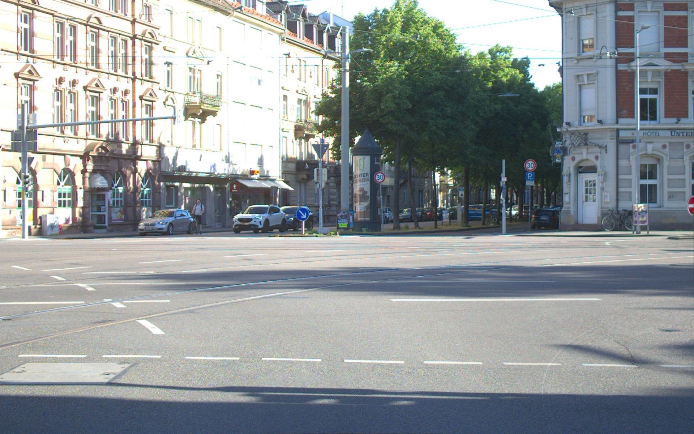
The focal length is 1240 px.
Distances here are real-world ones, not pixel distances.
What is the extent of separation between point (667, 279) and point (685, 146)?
37.9m

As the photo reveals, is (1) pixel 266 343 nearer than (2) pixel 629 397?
No

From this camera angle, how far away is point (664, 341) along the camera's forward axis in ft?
41.7

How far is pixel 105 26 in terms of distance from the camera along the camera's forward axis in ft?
225

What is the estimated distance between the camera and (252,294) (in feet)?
57.1

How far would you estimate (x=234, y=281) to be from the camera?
20297mm

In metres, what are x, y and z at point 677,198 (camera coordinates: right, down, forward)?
(15.46, -0.65, 57.52)

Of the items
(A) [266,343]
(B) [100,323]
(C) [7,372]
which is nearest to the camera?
(C) [7,372]

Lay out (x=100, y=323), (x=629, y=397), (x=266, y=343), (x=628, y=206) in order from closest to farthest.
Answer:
1. (x=629, y=397)
2. (x=266, y=343)
3. (x=100, y=323)
4. (x=628, y=206)

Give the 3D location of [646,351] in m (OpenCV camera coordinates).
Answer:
(2.91, 1.33, 11.93)

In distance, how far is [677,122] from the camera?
57.5 m

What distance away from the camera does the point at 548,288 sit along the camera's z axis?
19246 mm

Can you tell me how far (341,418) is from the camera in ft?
27.1

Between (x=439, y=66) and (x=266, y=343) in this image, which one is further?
(x=439, y=66)

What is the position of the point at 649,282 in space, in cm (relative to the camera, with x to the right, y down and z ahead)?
(505, 115, 2050)

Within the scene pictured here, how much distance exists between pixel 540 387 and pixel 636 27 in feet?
165

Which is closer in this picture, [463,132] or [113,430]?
[113,430]

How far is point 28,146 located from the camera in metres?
58.7

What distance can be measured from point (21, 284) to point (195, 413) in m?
12.0

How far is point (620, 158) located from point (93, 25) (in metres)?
29.4

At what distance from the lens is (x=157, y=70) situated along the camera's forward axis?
75.0 metres

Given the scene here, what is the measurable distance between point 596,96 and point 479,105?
38.3 ft

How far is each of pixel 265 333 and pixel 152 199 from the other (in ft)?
203
